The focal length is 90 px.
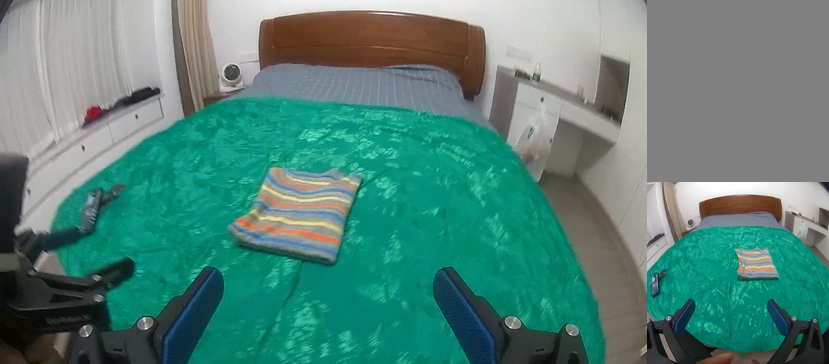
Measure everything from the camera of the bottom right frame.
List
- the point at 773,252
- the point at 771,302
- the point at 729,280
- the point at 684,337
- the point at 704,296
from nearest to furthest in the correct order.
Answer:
the point at 771,302
the point at 684,337
the point at 704,296
the point at 729,280
the point at 773,252

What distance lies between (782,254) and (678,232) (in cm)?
231.8

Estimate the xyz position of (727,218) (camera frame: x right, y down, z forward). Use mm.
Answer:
(-163, -992, 1325)

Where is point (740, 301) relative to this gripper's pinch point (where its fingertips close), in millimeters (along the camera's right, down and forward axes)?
(20, 60, 158)

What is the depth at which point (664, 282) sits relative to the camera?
13.97 inches

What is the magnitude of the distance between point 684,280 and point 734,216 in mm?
1487

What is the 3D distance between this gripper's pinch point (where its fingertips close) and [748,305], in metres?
0.169

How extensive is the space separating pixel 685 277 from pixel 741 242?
1.508 ft

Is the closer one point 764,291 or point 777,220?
point 764,291

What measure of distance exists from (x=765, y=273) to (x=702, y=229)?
1167 millimetres

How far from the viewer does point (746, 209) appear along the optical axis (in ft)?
4.604

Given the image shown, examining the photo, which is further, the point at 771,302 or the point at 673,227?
the point at 673,227

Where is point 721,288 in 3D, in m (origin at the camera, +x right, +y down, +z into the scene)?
(-0.064, 0.061, 0.326)

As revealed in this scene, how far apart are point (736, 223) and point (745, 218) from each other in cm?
26.2

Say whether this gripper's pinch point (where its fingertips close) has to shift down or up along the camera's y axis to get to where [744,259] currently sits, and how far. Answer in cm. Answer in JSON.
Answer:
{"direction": "up", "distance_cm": 10.8}

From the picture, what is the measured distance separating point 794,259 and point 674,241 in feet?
8.306

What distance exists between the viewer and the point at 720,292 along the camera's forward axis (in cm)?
31.3

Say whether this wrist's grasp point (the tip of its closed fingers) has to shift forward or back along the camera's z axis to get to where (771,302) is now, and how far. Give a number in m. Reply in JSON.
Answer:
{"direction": "back", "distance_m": 0.036}

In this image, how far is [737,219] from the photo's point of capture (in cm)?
126.6

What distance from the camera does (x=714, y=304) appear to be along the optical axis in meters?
0.282

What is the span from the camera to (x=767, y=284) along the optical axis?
0.330 meters

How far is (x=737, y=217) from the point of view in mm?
1308

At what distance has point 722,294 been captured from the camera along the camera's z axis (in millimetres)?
308

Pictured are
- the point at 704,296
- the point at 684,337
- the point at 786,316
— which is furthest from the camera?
the point at 704,296

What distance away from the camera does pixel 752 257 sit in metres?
0.449

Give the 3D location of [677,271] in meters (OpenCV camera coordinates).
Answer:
(-0.347, -0.011, 0.412)

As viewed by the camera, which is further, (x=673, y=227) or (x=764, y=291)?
(x=673, y=227)
